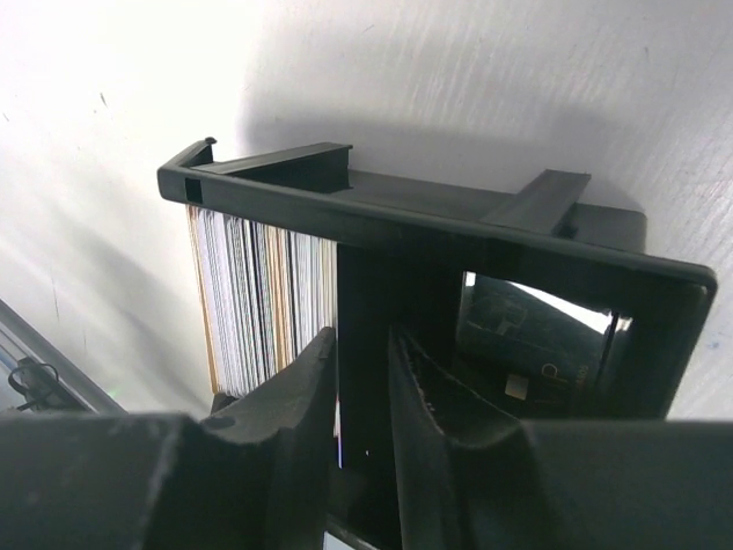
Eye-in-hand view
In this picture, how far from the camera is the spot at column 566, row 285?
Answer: 78 millimetres.
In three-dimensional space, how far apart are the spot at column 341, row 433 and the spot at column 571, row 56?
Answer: 140 millimetres.
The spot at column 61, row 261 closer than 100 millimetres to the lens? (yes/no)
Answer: No.
